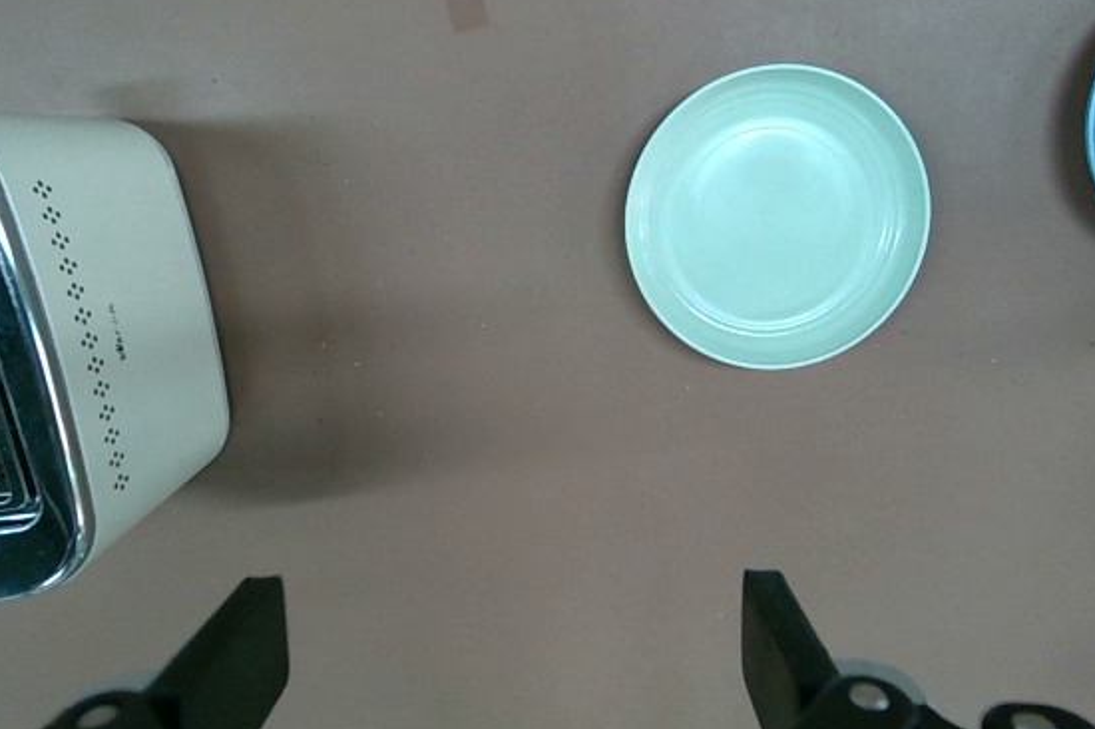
Prompt: Figure out whether the toaster or the pale green plate is nearer the camera.
Response: The toaster is in front.

Prompt: Before the grasp: does the pale green plate fit within a 30 cm grip aperture? Return a boolean.
Response: True

